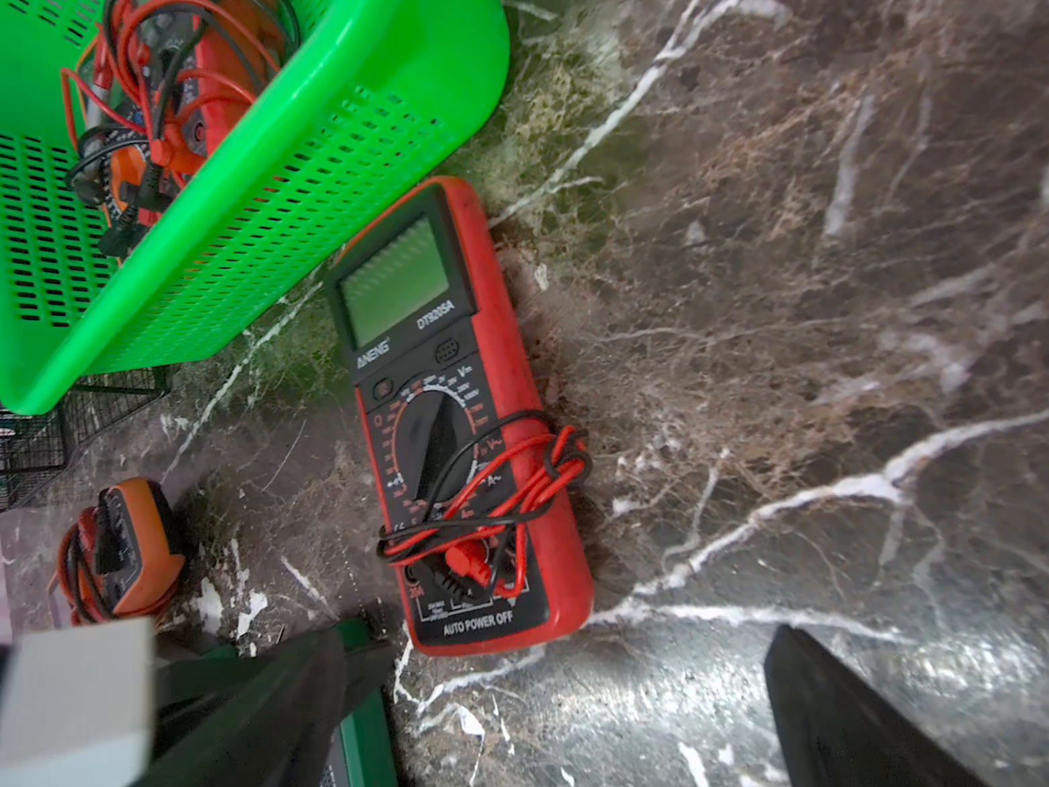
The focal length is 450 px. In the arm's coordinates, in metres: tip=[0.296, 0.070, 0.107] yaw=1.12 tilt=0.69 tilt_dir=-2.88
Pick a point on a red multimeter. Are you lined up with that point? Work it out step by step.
Red multimeter: pixel (464, 428)
Going straight down, the gripper lands at: (669, 546)
Offset right in the picture ≈ -0.074 m
Offset up in the picture ≈ 0.043 m
Picture right, in the arm's axes = (cos(yaw), sin(yaw)) = (cos(1.12), sin(1.12)) = (0.436, 0.900)
Picture up, in the arm's axes = (-sin(yaw), cos(yaw)) = (-0.900, 0.436)
Move = offset right × picture right + offset up × picture up = -0.074 × (0.436, 0.900) + 0.043 × (-0.900, 0.436) = (-0.071, -0.048) m
Goal = tip + move = (0.296, 0.070) + (-0.071, -0.048) = (0.225, 0.022) m
Distance to move = √((-0.071)² + (-0.048)²) = 0.086 m
Lined up (within 0.02 m)? 0.086 ≥ 0.02, so no
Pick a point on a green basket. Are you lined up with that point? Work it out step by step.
Green basket: pixel (305, 204)
Going straight down, the gripper lands at: (669, 546)
Offset right in the picture ≈ -0.151 m
Offset up in the picture ≈ 0.138 m
Picture right, in the arm's axes = (cos(yaw), sin(yaw)) = (cos(1.12), sin(1.12)) = (0.436, 0.900)
Picture up, in the arm's axes = (-sin(yaw), cos(yaw)) = (-0.900, 0.436)
Move = offset right × picture right + offset up × picture up = -0.151 × (0.436, 0.900) + 0.138 × (-0.900, 0.436) = (-0.190, -0.076) m
Goal = tip + move = (0.296, 0.070) + (-0.190, -0.076) = (0.106, -0.006) m
Distance to move = √((-0.190)² + (-0.076)²) = 0.205 m
Lined up (within 0.02 m)? 0.205 ≥ 0.02, so no
